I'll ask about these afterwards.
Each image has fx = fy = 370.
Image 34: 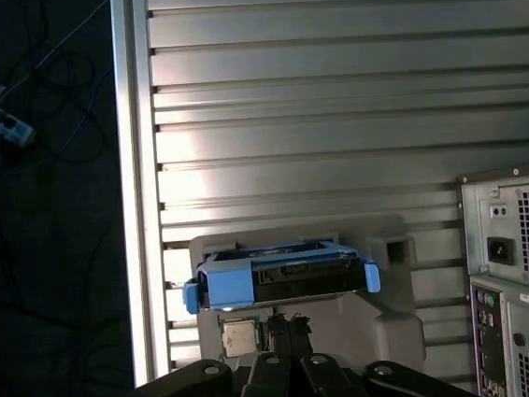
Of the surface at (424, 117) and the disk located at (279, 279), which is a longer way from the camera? The surface at (424, 117) is more distant.
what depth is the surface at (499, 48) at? The camera is 39.2 cm from the surface at (499, 48).
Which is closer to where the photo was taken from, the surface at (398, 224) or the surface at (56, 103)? The surface at (398, 224) is the nearer one.
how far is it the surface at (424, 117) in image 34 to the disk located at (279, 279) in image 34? My estimate is 26.5 cm.
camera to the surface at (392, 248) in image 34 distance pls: It's roughly 35.6 cm from the lens.
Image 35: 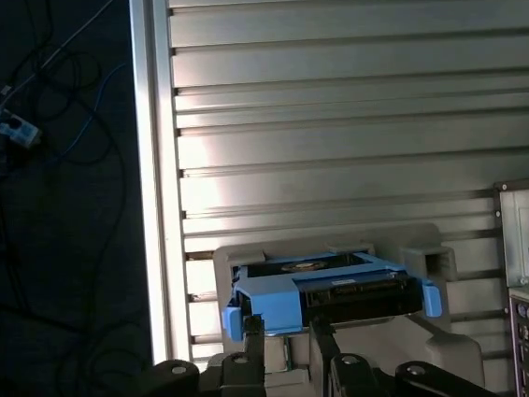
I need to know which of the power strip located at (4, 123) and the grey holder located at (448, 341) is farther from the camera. The power strip is the more distant one.
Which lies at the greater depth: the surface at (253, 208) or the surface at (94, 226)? The more distant is the surface at (94, 226).
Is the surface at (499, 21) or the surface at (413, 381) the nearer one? The nearer one is the surface at (413, 381).
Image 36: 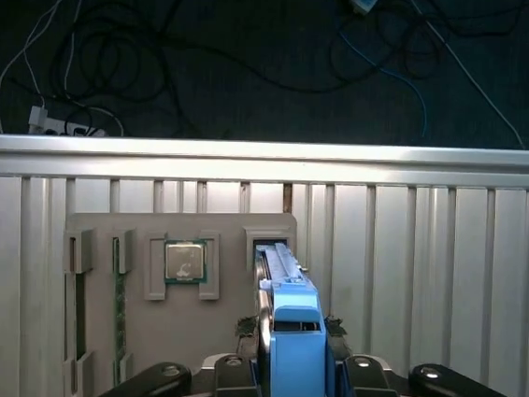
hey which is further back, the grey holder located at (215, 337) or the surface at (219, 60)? The surface at (219, 60) is the more distant one.
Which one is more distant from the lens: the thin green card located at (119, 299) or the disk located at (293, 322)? Probably the thin green card.
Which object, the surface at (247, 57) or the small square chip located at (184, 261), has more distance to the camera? The surface at (247, 57) is more distant.
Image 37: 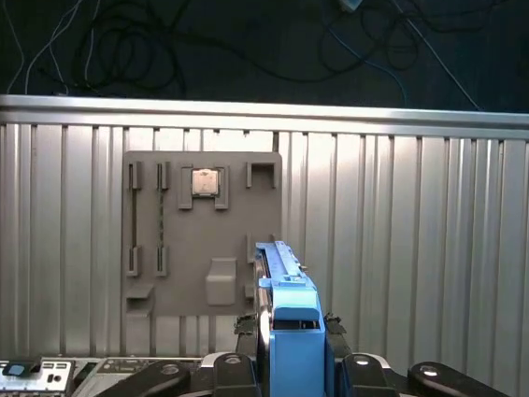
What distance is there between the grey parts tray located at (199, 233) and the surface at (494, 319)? About 43.6 cm, straight-line.
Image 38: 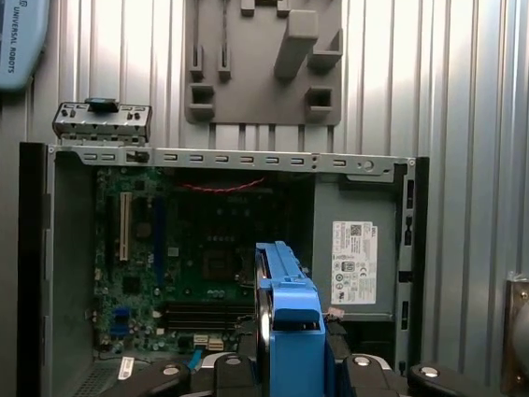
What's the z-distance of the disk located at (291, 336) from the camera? Estimated at 13.8 cm.
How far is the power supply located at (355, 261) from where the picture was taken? 34.5 cm from the camera.
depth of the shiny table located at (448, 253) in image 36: Roughly 35.9 cm.
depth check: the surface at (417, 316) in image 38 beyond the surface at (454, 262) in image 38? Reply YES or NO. NO
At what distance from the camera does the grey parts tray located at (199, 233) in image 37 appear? Around 48.9 cm.
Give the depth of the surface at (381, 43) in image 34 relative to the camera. The depth is 38.8 cm.
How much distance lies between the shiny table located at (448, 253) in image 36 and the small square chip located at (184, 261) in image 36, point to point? ~25.1 cm
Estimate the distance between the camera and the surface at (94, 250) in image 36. It's roughly 32.5 cm from the lens.
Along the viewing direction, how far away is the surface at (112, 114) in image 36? Roughly 114.2 cm from the viewpoint.
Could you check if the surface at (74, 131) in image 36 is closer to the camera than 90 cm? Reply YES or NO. NO
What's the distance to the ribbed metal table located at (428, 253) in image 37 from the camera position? About 51.7 cm.
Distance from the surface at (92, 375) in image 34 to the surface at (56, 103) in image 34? I get 88.1 cm.
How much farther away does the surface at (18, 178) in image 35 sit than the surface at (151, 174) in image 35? 79.5 cm behind.
